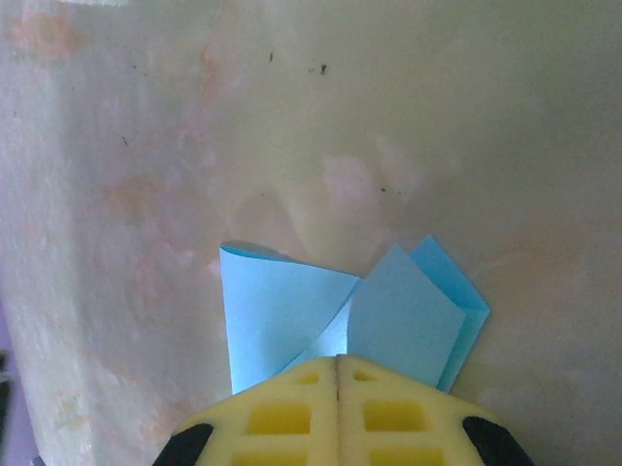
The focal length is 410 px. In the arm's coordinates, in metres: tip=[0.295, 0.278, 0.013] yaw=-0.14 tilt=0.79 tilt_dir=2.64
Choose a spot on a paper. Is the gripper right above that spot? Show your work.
Paper: at (413, 317)
Where the gripper would land: (346, 369)
Error right in the image ≈ 0.020 m
Error up in the image ≈ 0.019 m
Image right, in the arm's axes = (cos(yaw), sin(yaw)) = (cos(-0.14), sin(-0.14)) = (0.990, -0.140)
Image up, in the arm's axes = (-sin(yaw), cos(yaw)) = (0.140, 0.990)
Move = error right × image right + error up × image up = 0.020 × (0.990, -0.140) + 0.019 × (0.140, 0.990) = (0.022, 0.016) m
New position = tip + move = (0.295, 0.278) + (0.022, 0.016) = (0.317, 0.294) m
Length of the move = √(0.022² + 0.016²) = 0.027 m
Lined up (within 0.02 m)? 0.027 ≥ 0.02, so no
